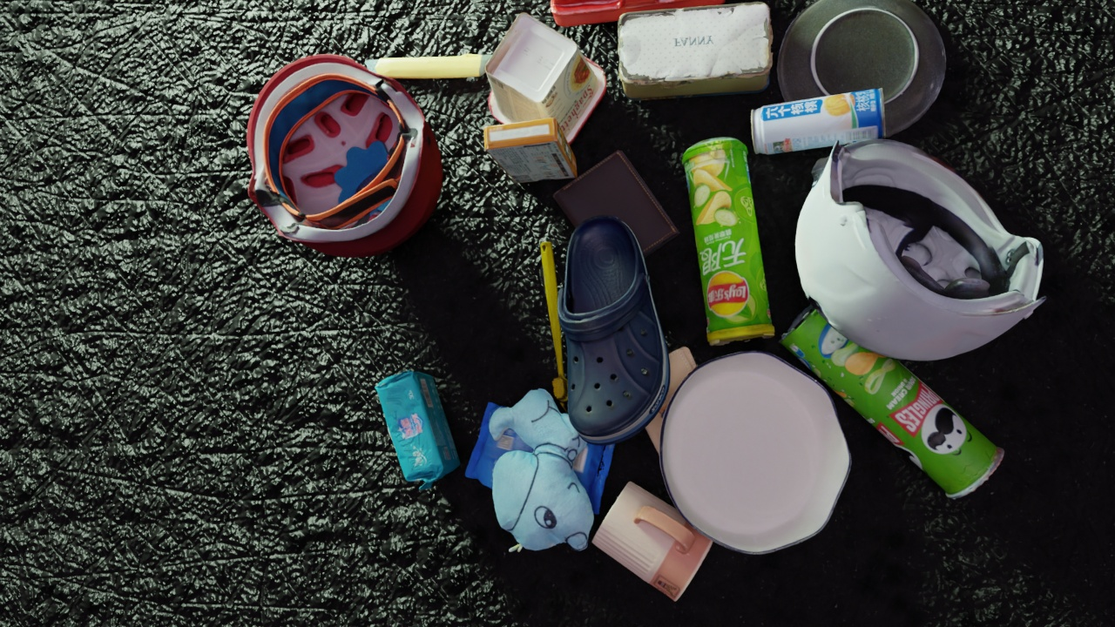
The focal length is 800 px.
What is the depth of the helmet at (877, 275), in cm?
78.3
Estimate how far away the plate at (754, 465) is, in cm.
83.2
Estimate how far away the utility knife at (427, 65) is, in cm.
97.1
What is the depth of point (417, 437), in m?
0.872
